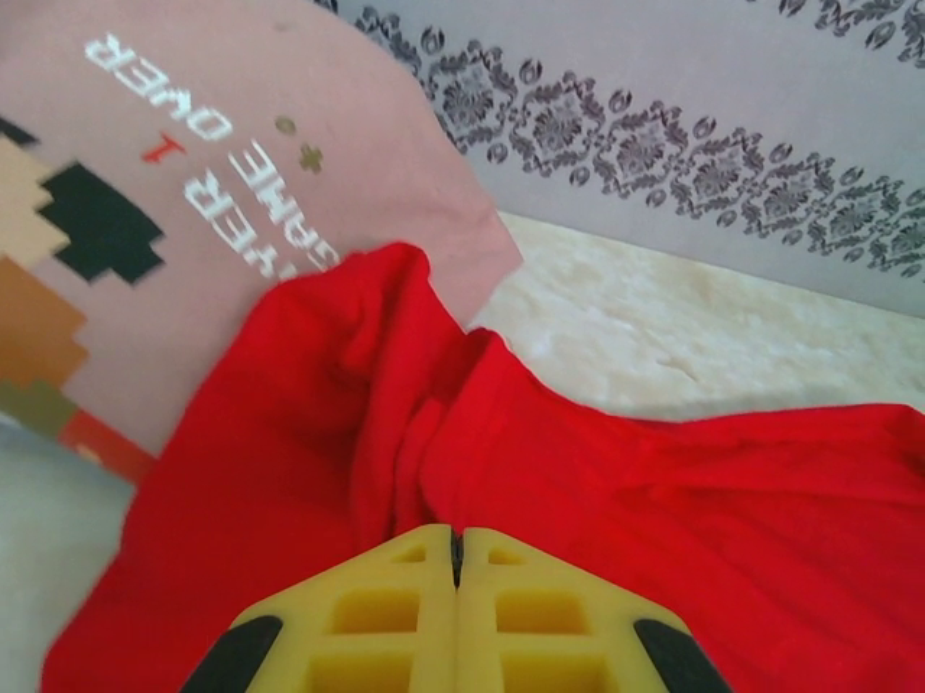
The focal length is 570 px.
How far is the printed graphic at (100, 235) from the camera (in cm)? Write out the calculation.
Physical size ≈ 3.5 cm
Edges: (50, 196), (147, 273)
Apparent size = sqrt((147 - 50)^2 + (273 - 196)^2) = 124 px
Depth = focal length * physical size / apparent size = 570 * 3.5 / 124 = 16.1 cm
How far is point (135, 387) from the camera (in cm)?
15.9
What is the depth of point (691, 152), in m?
0.372
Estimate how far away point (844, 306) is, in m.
0.471
